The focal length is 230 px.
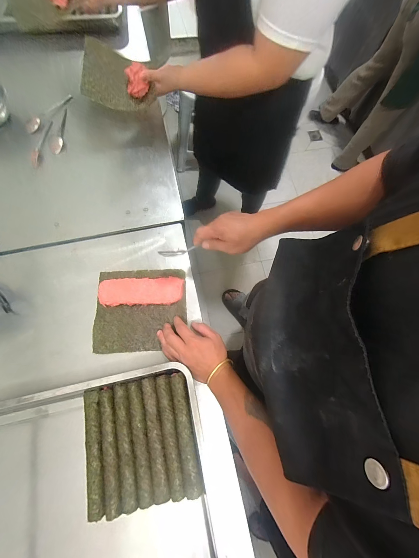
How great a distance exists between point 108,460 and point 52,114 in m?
0.89

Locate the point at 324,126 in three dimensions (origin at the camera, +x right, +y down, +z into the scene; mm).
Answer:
(866, -1152, 1701)

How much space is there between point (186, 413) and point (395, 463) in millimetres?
368

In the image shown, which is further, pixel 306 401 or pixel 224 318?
pixel 224 318

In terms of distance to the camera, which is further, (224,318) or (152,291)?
(224,318)

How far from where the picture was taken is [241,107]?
746mm

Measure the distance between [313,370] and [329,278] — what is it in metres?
0.10

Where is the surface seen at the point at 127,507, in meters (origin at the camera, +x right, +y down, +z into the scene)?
(-0.143, 0.398, 0.392)

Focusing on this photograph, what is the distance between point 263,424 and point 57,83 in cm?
118.6

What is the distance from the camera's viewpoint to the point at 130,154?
631 millimetres

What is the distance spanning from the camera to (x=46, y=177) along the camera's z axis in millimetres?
611

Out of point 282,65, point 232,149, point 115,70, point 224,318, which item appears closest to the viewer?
point 282,65

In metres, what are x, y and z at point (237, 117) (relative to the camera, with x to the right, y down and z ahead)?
(0.096, -0.561, 0.780)

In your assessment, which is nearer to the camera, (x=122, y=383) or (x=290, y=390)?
(x=290, y=390)

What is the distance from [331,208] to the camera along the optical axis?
0.38 meters

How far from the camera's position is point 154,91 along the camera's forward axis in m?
0.57

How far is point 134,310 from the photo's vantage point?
51.4 cm

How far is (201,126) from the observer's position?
87.9 centimetres

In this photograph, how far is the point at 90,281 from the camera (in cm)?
54.6

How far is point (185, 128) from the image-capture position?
1.30 metres

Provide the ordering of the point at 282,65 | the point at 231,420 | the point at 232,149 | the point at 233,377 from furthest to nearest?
1. the point at 232,149
2. the point at 282,65
3. the point at 233,377
4. the point at 231,420

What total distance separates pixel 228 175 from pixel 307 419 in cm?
96.0

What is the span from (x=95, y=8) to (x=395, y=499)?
1061 millimetres
